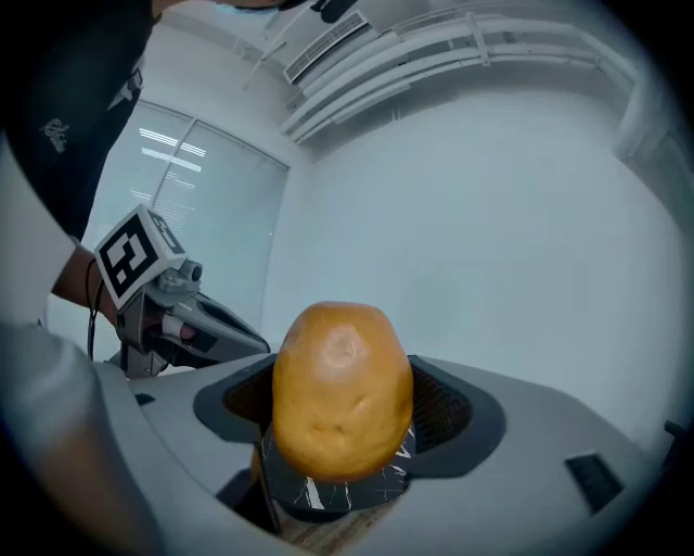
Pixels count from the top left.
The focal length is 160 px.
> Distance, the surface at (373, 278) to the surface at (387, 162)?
about 91.4 cm
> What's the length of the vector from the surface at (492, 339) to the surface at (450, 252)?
about 48.4 cm
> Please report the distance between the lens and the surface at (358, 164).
about 128.7 cm
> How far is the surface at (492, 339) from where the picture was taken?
about 58.9 cm
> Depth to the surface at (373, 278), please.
about 105.8 cm
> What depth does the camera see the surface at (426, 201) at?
about 89.9 cm
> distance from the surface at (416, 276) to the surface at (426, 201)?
about 47.0 cm
